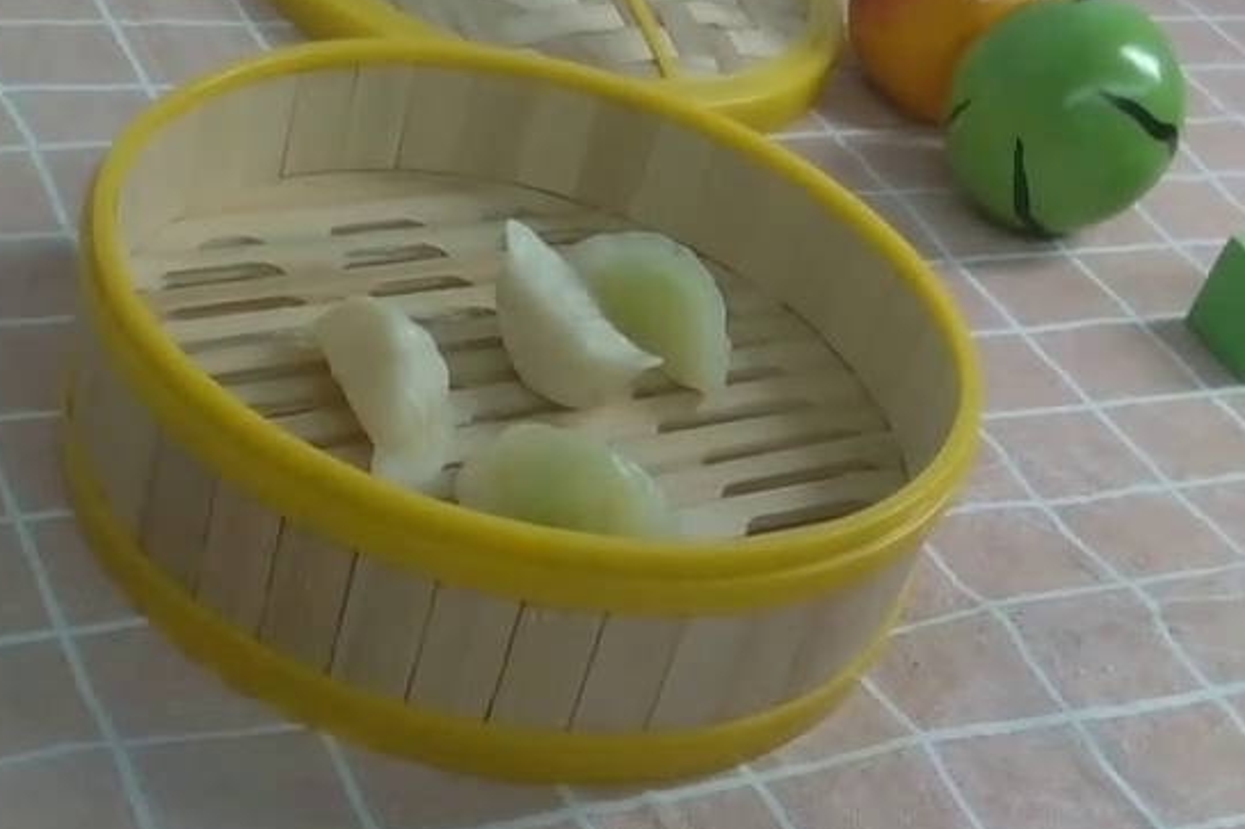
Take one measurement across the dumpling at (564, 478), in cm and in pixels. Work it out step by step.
Real size ≈ 4.7 cm
Endpoints: (467, 459), (665, 498)
Size in pixels = √((665 - 467)² + (498 - 459)²) = 202 px
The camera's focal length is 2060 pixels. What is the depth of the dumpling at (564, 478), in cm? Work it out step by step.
Depth = focal length × real size / size in pixels = 2060 × 4.7 / 202 = 47.9 cm
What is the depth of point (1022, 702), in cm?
55.4
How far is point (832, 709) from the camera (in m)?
0.53
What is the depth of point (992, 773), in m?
0.53
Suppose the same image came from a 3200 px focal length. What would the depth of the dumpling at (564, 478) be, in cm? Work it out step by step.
Depth = focal length × real size / size in pixels = 3200 × 4.7 / 202 = 74.5 cm
